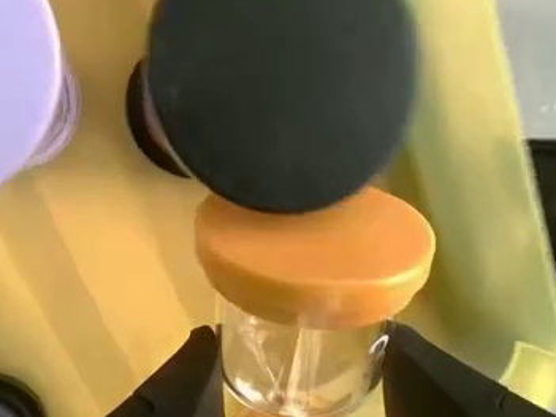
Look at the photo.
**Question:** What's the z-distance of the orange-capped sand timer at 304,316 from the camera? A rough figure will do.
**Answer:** approx. 3 in

